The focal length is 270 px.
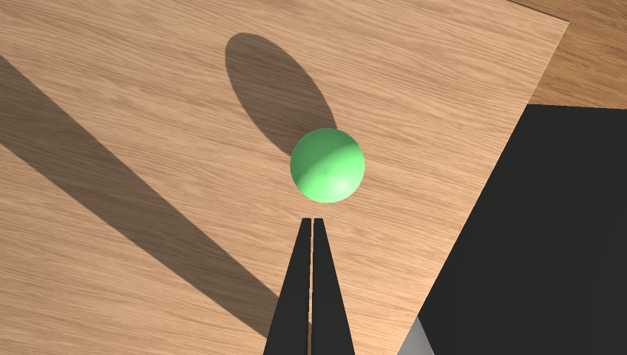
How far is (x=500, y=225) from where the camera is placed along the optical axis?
69.4 cm

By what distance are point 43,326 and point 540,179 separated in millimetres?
926

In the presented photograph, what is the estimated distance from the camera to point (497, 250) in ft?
2.228

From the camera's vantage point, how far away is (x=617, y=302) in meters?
0.424

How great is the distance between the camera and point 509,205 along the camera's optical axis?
0.683 m

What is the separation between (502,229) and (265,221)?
657 millimetres

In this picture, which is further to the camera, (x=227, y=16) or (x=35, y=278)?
(x=35, y=278)

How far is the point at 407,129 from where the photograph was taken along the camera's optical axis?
26.7 cm

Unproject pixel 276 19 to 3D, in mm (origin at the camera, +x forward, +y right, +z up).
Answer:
(241, -33, 140)

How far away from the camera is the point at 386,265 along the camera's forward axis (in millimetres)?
314

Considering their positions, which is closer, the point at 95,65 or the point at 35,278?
the point at 95,65

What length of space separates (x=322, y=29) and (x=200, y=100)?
132mm

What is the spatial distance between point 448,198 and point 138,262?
0.359 metres

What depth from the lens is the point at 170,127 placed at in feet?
0.894

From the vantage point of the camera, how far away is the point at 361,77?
0.254m

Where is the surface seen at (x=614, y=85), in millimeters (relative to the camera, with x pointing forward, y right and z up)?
(1048, 1156, 354)

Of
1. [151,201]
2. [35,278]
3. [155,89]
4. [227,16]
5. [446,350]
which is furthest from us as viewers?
[446,350]
